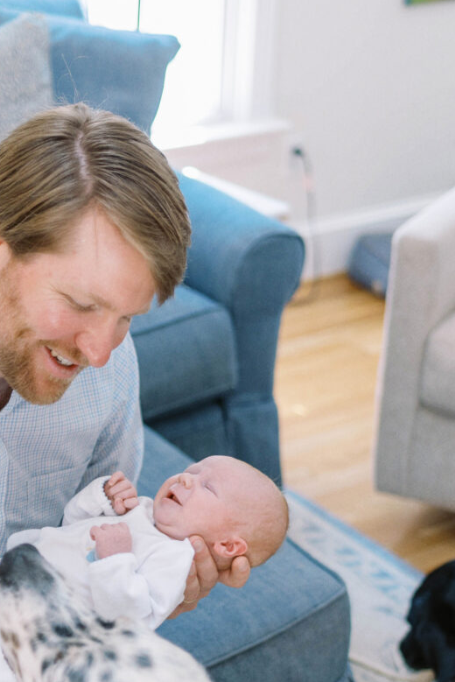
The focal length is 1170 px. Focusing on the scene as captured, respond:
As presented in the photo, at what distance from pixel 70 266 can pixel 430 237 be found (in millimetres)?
1367

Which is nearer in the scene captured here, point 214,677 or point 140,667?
point 140,667

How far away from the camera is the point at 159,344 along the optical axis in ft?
7.39

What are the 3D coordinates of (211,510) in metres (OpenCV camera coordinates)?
(-0.02, 0.22, 1.49)

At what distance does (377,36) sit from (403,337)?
1.68 m

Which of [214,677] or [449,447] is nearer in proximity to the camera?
[214,677]

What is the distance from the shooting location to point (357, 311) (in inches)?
150

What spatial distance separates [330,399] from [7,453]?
1.88 meters

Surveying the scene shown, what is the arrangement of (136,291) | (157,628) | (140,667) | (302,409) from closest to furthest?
(140,667), (136,291), (157,628), (302,409)

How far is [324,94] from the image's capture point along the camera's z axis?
3826 mm

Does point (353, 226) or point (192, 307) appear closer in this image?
point (192, 307)

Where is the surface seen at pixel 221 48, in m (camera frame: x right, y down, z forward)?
(-0.02, -0.89, 3.61)

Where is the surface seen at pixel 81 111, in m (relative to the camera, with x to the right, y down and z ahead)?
(-0.17, -0.26, 1.33)

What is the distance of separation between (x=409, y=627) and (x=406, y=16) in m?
2.33

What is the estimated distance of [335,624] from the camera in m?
1.69

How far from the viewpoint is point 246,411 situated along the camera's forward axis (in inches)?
97.7

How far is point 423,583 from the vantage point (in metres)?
2.18

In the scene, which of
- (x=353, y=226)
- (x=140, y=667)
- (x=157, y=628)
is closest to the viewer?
(x=140, y=667)

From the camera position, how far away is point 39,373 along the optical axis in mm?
1327

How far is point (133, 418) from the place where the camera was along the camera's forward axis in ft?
5.42

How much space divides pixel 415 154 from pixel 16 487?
2943 mm

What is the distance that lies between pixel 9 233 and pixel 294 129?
2.62 m

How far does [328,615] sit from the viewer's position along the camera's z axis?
1.67 m
